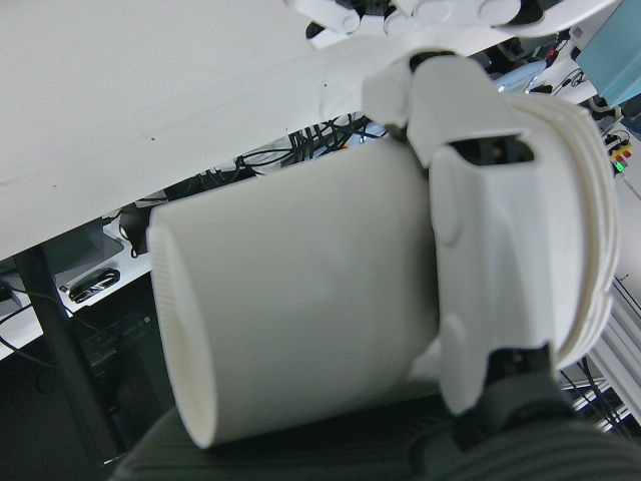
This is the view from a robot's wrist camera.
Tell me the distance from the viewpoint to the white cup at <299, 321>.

10.2 centimeters

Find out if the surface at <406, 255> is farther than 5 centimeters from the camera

yes

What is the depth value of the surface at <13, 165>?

44.3 centimeters

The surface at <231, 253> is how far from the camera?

10.6 centimeters

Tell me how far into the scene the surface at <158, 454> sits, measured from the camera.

11.2 centimeters

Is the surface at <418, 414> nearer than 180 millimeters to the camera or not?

yes

